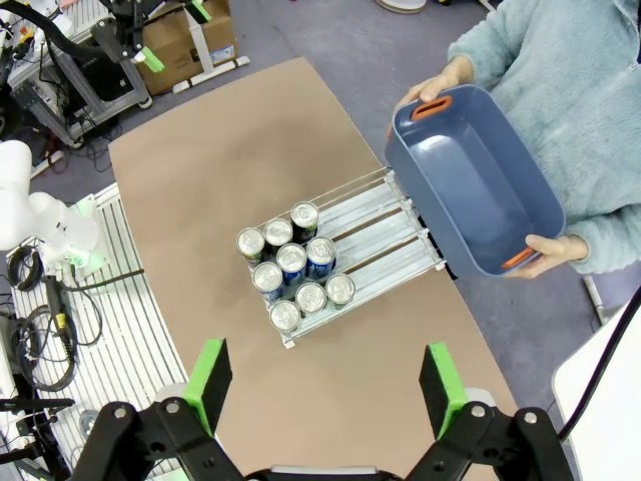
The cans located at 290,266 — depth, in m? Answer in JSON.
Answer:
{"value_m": 0.61}
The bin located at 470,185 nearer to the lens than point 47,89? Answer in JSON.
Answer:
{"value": true}
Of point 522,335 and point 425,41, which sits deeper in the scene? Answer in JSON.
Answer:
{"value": "point 425,41"}
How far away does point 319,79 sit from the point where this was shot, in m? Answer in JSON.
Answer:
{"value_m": 0.89}
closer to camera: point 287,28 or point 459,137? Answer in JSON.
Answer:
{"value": "point 459,137"}
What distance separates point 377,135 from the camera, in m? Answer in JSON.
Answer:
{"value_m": 1.88}
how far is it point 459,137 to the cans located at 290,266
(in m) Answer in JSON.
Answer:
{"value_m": 0.40}
